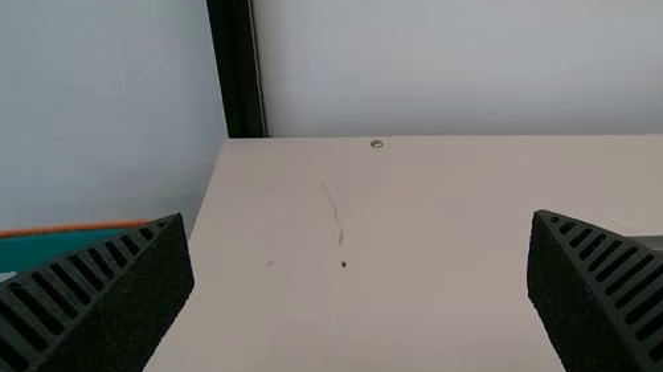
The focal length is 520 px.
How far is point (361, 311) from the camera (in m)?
0.37
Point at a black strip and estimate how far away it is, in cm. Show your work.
Position in the image: (237, 43)
Endpoints: (211, 27), (251, 21)
Apparent size = sqrt((251 - 211)**2 + (27 - 21)**2) = 40 px
Physical size ~ 4.1 cm
Distance from the camera = focal length * physical size / apparent size = 520 * 4.1 / 40 = 53.3 cm
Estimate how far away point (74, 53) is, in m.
0.56
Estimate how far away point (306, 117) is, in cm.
62.4
